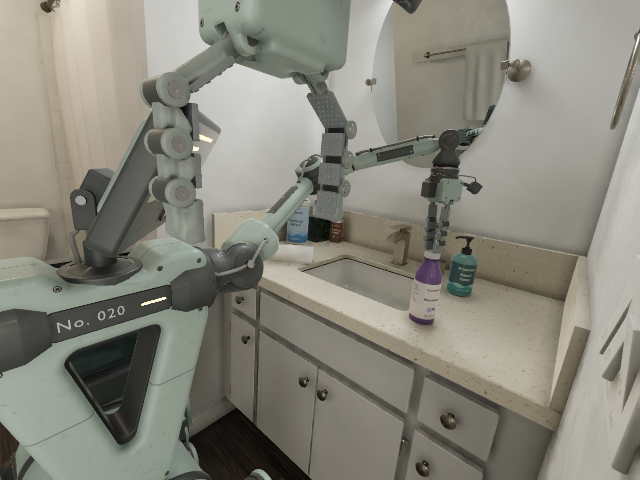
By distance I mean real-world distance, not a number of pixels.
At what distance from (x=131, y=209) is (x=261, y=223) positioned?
0.329 m

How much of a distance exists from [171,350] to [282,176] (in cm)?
104.2

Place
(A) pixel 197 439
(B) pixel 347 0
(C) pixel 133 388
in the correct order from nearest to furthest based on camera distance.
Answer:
(B) pixel 347 0 → (C) pixel 133 388 → (A) pixel 197 439

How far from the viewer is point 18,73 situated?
5.952 ft

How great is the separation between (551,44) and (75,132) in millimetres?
2320

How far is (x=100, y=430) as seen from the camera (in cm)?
43.7

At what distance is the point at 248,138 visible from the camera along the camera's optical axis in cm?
123.2

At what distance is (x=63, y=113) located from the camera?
1896mm

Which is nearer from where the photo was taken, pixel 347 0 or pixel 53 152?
pixel 347 0

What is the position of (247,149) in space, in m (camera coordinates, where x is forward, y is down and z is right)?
(1.240, -0.373, -0.299)

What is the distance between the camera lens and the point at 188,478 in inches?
21.94

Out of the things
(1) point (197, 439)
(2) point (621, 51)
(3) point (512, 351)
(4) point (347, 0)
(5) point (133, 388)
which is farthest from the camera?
(1) point (197, 439)

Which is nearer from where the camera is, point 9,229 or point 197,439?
point 197,439

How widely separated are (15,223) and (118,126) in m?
1.015

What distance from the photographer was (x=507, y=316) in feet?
2.835

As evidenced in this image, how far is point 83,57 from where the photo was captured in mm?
1506

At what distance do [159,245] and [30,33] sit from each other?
7.714ft

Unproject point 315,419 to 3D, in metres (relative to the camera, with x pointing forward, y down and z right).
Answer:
(0.999, 0.596, -0.015)

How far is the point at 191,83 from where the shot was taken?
0.479 ft

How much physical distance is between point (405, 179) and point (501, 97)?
17.35 inches

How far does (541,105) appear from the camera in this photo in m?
0.985

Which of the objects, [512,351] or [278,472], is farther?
[278,472]

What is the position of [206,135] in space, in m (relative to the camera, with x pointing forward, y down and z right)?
(0.425, -0.148, -0.160)
